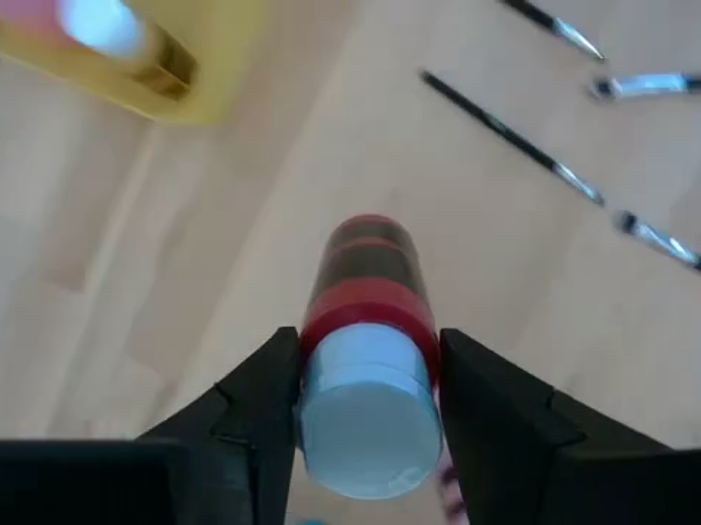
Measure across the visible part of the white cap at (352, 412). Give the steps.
Real size ~ 2.3 cm
Edge pixels: (301, 417), (434, 406)
Apparent size = sqrt((434 - 301)**2 + (417 - 406)**2) = 133 px
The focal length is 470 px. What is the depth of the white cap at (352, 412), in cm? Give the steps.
Depth = focal length * real size / apparent size = 470 * 2.3 / 133 = 8.1 cm
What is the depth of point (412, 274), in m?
0.123
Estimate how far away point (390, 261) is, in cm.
12.4
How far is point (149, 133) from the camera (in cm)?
31.8
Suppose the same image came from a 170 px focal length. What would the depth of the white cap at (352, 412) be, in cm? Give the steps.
Depth = focal length * real size / apparent size = 170 * 2.3 / 133 = 2.9 cm
